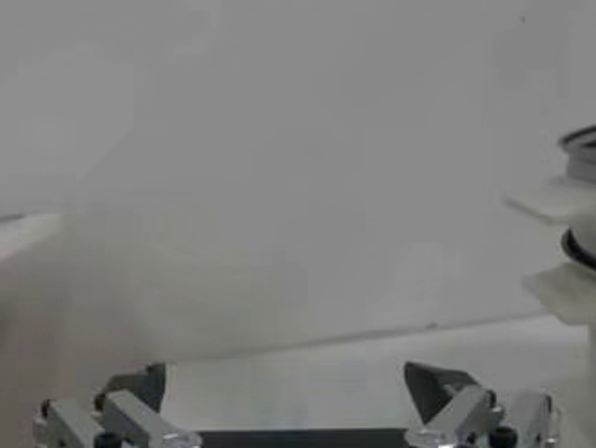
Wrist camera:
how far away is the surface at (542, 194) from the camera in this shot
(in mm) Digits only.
378
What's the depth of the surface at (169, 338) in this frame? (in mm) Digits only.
722
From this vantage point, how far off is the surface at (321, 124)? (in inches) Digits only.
26.4
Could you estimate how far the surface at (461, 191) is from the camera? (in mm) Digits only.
681
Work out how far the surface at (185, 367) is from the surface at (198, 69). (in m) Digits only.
0.347
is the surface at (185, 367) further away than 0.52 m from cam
yep
